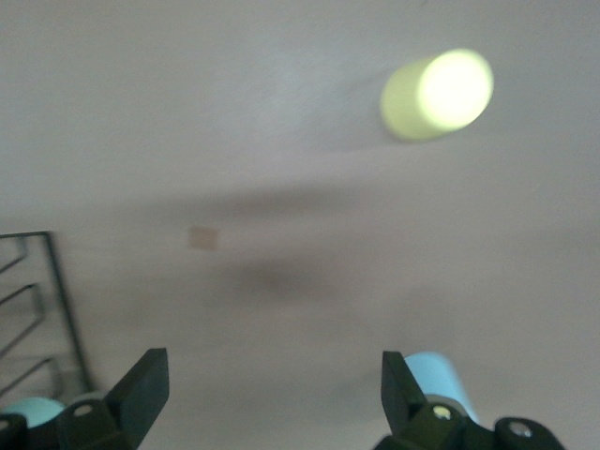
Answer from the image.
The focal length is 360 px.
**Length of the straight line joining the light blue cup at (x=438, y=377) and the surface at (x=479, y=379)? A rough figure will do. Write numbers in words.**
seventy-eight millimetres

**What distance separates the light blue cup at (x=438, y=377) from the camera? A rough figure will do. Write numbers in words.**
three hundred eighty-six millimetres

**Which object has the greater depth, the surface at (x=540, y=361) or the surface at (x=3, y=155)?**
the surface at (x=540, y=361)

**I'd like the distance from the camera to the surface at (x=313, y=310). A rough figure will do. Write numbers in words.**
four hundred two millimetres

